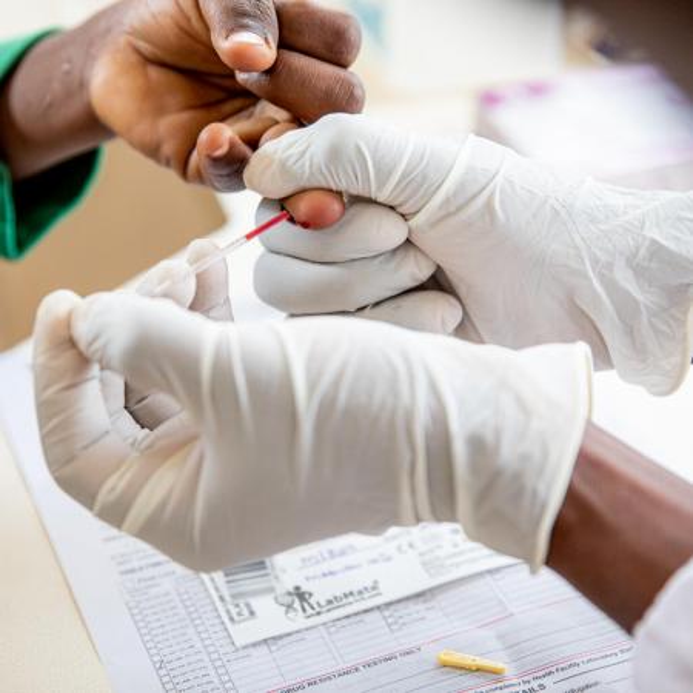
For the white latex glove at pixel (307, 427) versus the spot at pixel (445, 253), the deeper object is the spot at pixel (445, 253).
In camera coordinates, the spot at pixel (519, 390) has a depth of 46.8 centimeters.
